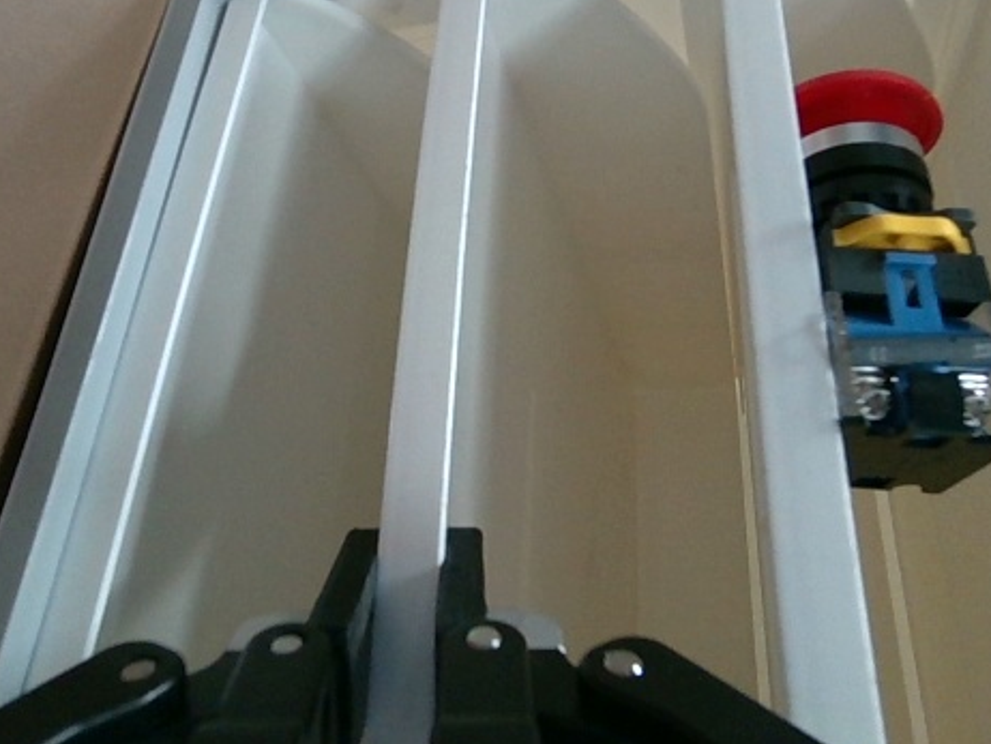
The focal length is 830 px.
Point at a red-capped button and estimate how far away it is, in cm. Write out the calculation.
Location: (869, 116)
Endpoints: (797, 99), (942, 115)
Span in pixels = sqrt((942 - 797)**2 + (115 - 99)**2) = 146 px
True span ~ 2.9 cm
Distance from the camera = focal length * true span / span in pixels = 830 * 2.9 / 146 = 16.5 cm
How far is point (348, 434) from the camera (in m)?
0.245
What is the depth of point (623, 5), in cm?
22.5
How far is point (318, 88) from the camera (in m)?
0.243
